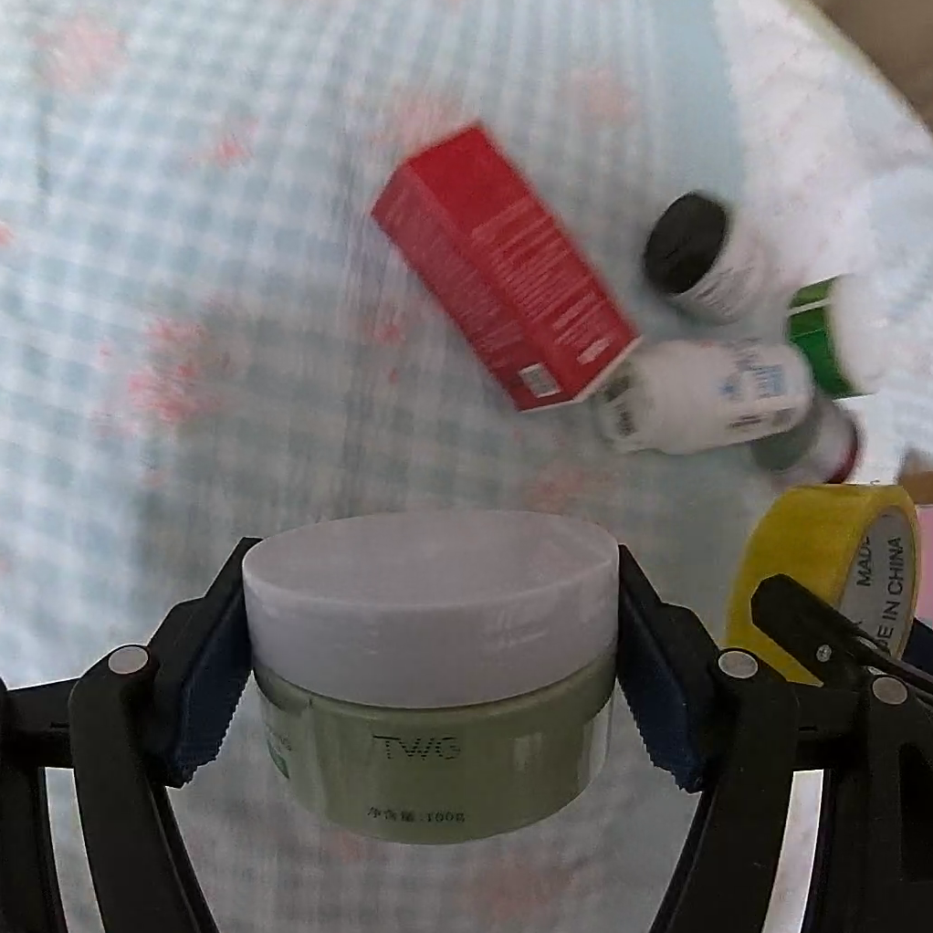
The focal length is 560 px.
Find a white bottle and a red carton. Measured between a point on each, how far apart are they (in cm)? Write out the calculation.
White bottle: at (681, 395), depth ≈ 20.1 cm
Red carton: at (458, 209), depth ≈ 17.9 cm
Difference across the image ≈ 10.5 cm
Depth difference = 20.1 - 17.9 = 2.2 cm
Total distance = √(difference across the image² + depth difference²) = √(10.5² + 2.2²) = 10.7 cm
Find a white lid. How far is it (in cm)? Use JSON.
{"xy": [858, 325], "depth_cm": 23.5}
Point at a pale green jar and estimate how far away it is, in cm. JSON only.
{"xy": [433, 658], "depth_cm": 6.8}
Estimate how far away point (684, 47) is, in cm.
29.0
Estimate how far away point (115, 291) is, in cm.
17.2
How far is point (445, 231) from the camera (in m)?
0.18
